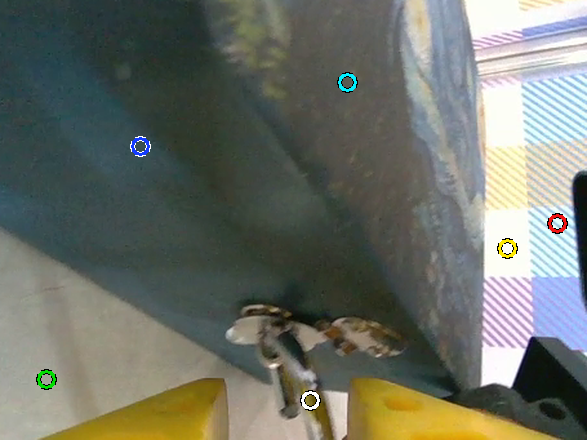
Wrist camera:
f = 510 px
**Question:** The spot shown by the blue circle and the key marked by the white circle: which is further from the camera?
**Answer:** the key marked by the white circle

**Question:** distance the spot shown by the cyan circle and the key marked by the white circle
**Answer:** approximately 6.2 centimetres

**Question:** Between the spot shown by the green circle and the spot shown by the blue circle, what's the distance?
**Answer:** approximately 7.1 centimetres

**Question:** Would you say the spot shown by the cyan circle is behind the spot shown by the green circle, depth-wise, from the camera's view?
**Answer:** no

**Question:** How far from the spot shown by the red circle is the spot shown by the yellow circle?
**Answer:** approximately 6.6 centimetres

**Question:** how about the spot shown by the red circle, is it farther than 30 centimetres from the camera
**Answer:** yes

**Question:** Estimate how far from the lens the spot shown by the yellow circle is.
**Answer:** approximately 65.4 centimetres

